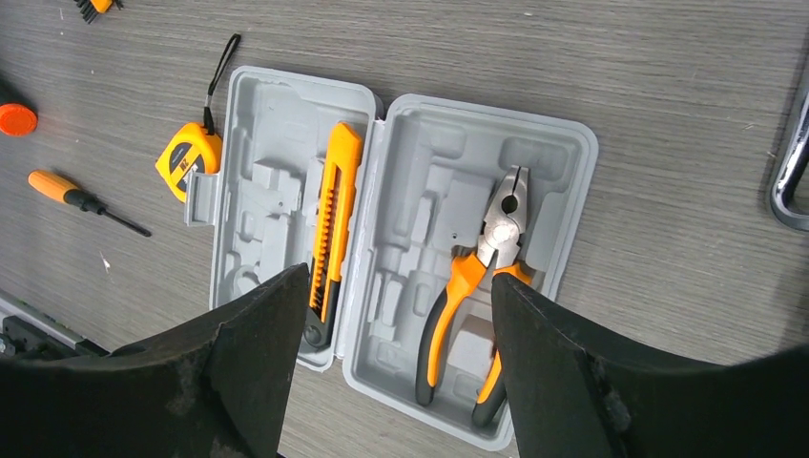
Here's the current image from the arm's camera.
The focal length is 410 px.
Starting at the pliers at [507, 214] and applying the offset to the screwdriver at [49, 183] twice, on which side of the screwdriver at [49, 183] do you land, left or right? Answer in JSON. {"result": "left"}
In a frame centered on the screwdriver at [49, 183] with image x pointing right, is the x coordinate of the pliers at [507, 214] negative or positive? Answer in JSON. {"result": "positive"}
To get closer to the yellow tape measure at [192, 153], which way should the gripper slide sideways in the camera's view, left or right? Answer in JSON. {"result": "left"}
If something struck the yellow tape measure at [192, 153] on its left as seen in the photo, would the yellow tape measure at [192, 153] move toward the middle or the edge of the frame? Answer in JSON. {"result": "the middle"}
